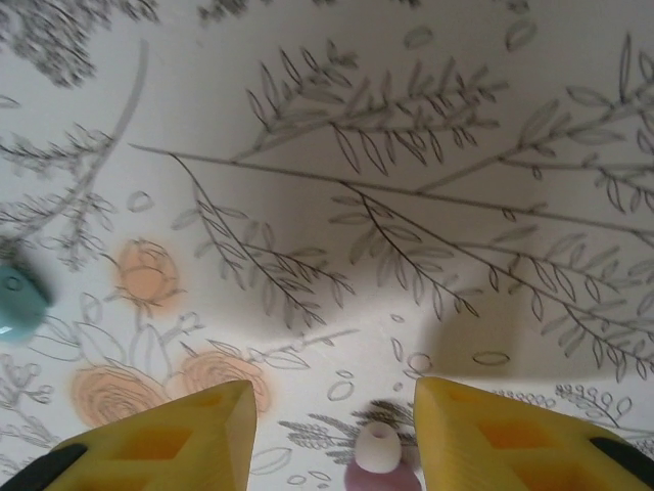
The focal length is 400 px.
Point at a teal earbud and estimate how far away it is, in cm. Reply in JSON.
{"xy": [18, 302], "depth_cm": 10.6}
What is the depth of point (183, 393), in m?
0.120
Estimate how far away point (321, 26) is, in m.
0.073
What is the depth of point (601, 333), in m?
0.086
